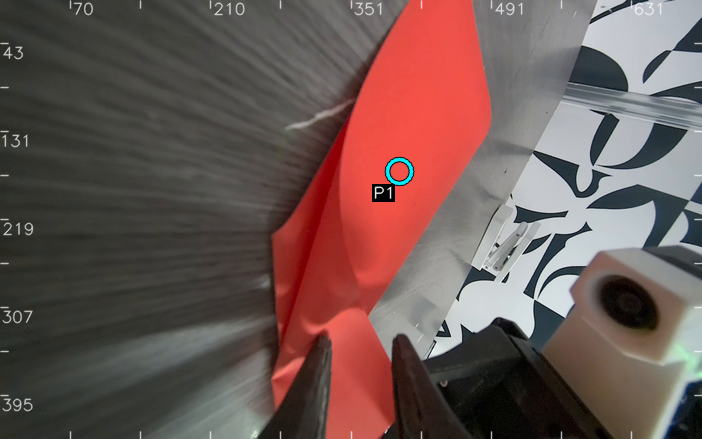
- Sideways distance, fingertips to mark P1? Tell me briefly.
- Close to 17 mm right.
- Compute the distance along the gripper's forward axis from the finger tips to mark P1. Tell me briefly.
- Something like 32 mm.
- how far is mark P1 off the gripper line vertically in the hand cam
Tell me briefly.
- Around 57 mm up, I think.
